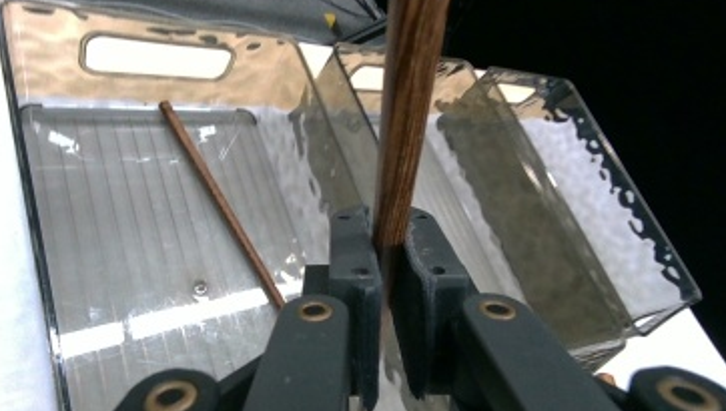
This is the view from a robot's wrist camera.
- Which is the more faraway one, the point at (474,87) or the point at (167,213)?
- The point at (474,87)
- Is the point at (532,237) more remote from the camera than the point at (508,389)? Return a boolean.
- True
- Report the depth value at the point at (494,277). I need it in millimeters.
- 392 mm
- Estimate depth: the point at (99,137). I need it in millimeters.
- 257 mm
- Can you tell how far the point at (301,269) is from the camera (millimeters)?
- 288 mm
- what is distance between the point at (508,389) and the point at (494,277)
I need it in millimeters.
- 354 mm
